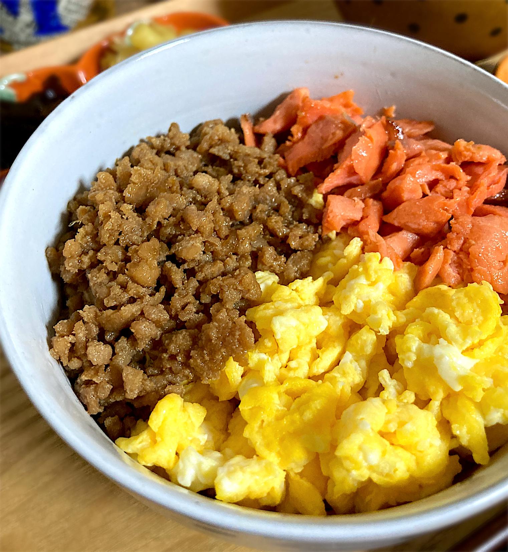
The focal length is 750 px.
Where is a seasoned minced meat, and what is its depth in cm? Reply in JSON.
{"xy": [172, 266], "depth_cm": 19.6}
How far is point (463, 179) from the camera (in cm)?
21.0
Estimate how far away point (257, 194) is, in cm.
21.3
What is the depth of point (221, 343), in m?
0.187
